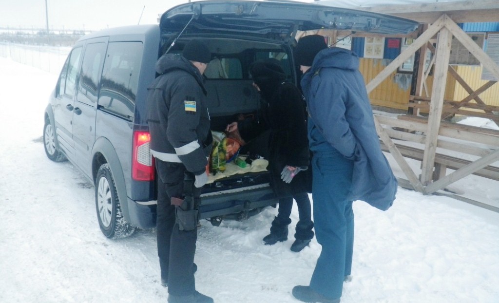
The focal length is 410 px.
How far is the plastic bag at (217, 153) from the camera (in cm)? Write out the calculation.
Opposite edges: (216, 131), (215, 174)
Physical size ≈ 36.7 cm
Size in the image = √((216 − 215)² + (174 − 131)²) = 43 px
Distance from the camera = focal length × physical size / size in the image = 410 × 36.7 / 43 = 349.9 cm
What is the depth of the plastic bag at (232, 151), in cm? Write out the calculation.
Opposite edges: (228, 137), (229, 162)
Physical size ≈ 22.4 cm
Size in the image = √((229 − 228)² + (162 − 137)²) = 25 px
Distance from the camera = focal length × physical size / size in the image = 410 × 22.4 / 25 = 367.4 cm
